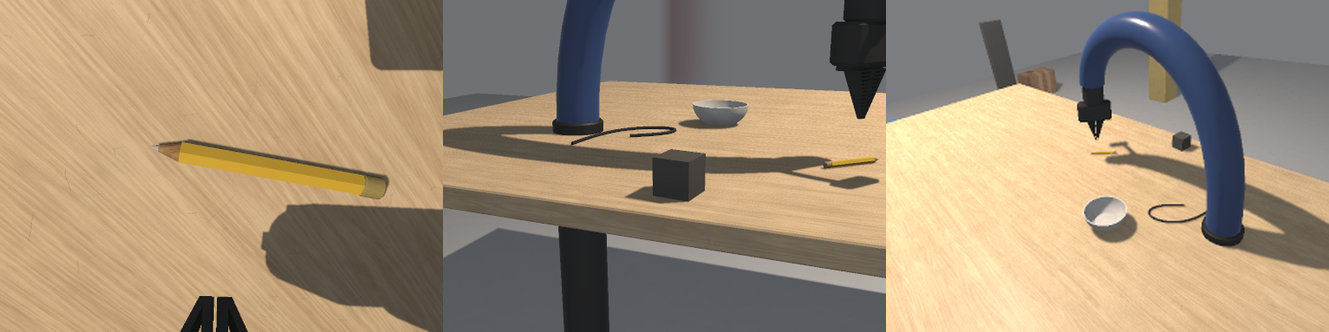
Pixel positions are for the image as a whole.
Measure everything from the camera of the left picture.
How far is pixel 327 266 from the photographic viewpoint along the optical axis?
0.179 metres

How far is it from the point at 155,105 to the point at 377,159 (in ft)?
0.287

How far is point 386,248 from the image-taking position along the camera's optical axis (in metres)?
0.171

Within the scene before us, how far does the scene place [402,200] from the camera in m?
0.157

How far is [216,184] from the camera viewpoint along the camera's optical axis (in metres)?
0.157

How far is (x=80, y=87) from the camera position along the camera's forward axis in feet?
0.449

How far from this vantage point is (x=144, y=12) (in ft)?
0.401

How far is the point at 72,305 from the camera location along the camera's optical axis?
201 millimetres

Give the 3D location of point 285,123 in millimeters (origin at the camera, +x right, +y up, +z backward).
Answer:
(24, 16, -141)

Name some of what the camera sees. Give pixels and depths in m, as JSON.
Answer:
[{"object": "pencil", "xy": [275, 169], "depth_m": 0.142}]

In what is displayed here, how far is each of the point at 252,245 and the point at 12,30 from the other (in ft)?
0.412

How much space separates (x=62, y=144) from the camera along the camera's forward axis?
0.491 ft

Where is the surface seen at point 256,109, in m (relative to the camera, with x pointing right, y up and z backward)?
(0.013, 0.021, -0.138)
